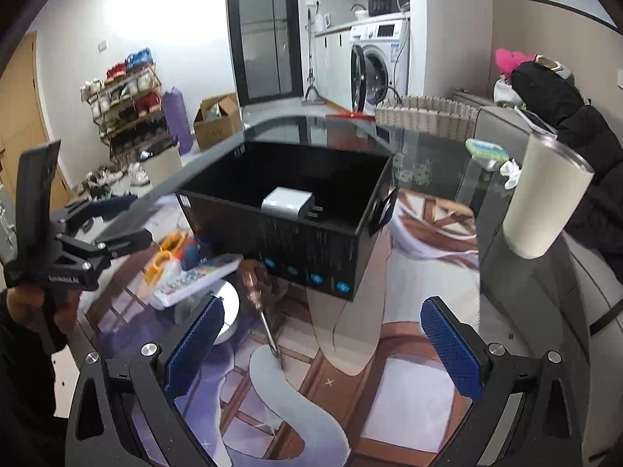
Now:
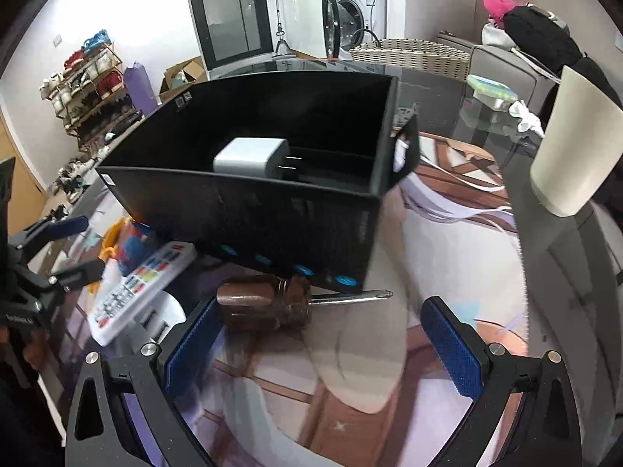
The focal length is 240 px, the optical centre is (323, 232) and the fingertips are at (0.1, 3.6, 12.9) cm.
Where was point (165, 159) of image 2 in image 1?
[223, 192]
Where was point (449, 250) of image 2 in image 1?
[418, 279]
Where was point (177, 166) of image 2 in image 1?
[235, 200]
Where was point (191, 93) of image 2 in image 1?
[245, 147]
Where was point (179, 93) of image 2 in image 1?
[235, 144]
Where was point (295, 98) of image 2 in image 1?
[320, 165]
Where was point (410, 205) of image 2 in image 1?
[395, 246]
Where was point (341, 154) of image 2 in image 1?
[350, 208]
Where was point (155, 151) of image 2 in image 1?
[214, 185]
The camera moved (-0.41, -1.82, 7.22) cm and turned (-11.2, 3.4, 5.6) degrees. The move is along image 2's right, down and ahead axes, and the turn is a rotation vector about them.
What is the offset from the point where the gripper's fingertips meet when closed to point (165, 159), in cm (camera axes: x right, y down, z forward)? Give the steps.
Same point in image 1: (223, 192)
Lens distortion: too large to triangulate
Estimated depth ≈ 15.9 cm
Right of the camera ≈ -13.0 cm
Down from the camera ≈ -6.0 cm
From the fingertips = (right, down, depth) - fingertips = (-13.0, -6.0, 15.9) - (0.1, 3.6, 12.9) = (-13.1, -9.6, 3.0) cm
Would the fingertips close on that exact spot? no
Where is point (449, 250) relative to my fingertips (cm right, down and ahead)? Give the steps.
Same point in image 1: (418, 279)
Lens distortion: significant, but it mostly cancels in the depth
Without the rotation = (418, 279) rotated by (11.2, -3.4, -5.6) degrees = (402, 223)
Disparity in x = 402 - 449 = -47 px
Pixels from centre = 402 - 323 = 79 px
Depth = (focal length * move right - pixels from centre * move ahead) / disparity = (240 * (-0.41) - 79 * 7.22) / (-47) = (-98.4 - 570.38) / (-47) = -668.78 / (-47) = 14.2 cm
Right of the camera ≈ 8.3 cm
Down from the camera ≈ 1.2 cm
From the fingertips = (right, down, depth) - fingertips = (8.3, 1.2, 14.2) - (0.1, 3.6, 12.9) = (8.2, -2.4, 1.3) cm
Would the fingertips close on that exact spot? no
